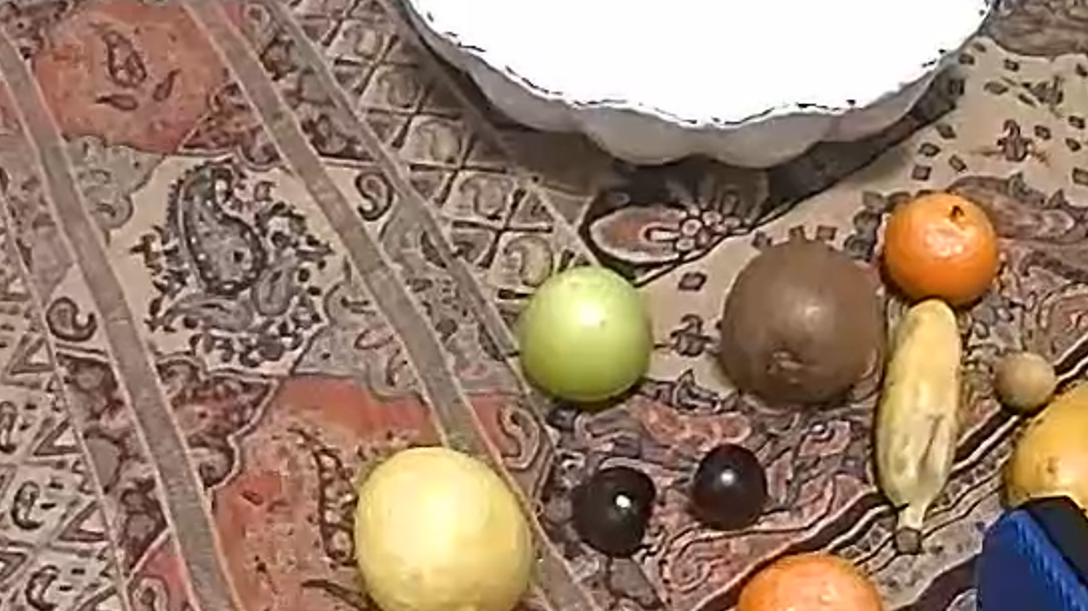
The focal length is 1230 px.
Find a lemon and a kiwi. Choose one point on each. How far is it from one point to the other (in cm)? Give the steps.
Lemon: at (444, 540), depth ≈ 35.0 cm
Kiwi: at (803, 324), depth ≈ 41.4 cm
Offset in the image plane ≈ 13.5 cm
Depth offset = 41.4 - 35.0 = 6.4 cm
Straight-line distance = √(offset in the image plane² + depth offset²) = √(13.5² + 6.4²) = 14.9 cm
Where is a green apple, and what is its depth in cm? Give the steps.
Position in the image: (583, 334)
Edge pixels: (583, 262), (583, 410)
Apparent span = 410 - 262 = 148 px
True span ≈ 5.3 cm
Distance = focal length · true span / apparent span = 1230 · 5.3 / 148 = 44.0 cm
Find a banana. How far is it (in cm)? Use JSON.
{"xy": [919, 410], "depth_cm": 40.5}
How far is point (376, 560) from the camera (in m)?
0.355
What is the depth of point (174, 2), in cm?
63.7
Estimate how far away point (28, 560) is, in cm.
38.7
